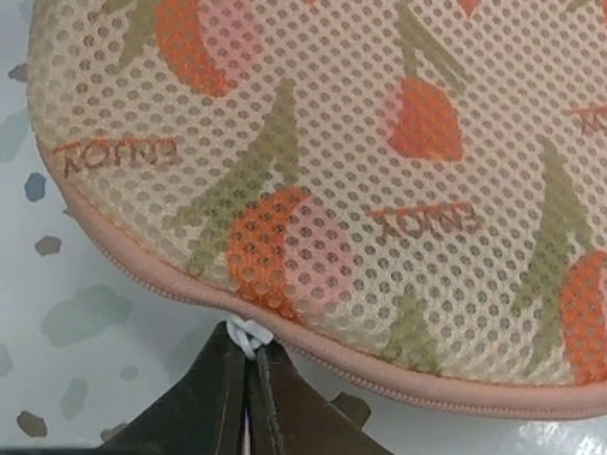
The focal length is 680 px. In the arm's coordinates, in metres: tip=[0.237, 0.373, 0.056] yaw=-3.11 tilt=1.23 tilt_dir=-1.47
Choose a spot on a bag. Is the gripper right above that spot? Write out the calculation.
Bag: pixel (419, 103)
Going straight down, the gripper lands at: (245, 340)
Error right in the picture ≈ 0.040 m
Error up in the picture ≈ 0.044 m
Picture right, in the arm's axes = (cos(yaw), sin(yaw)) = (cos(-3.11), sin(-3.11)) = (-1.000, -0.032)
Picture up, in the arm's axes = (-sin(yaw), cos(yaw)) = (0.032, -1.000)
Move = error right × picture right + error up × picture up = 0.040 × (-1.000, -0.032) + 0.044 × (0.032, -1.000) = (-0.039, -0.045) m
New position = tip + move = (0.237, 0.373) + (-0.039, -0.045) = (0.198, 0.328) m
Length of the move = √((-0.039)² + (-0.045)²) = 0.060 m
Lined up (within 0.02 m)? 0.060 ≥ 0.02, so no
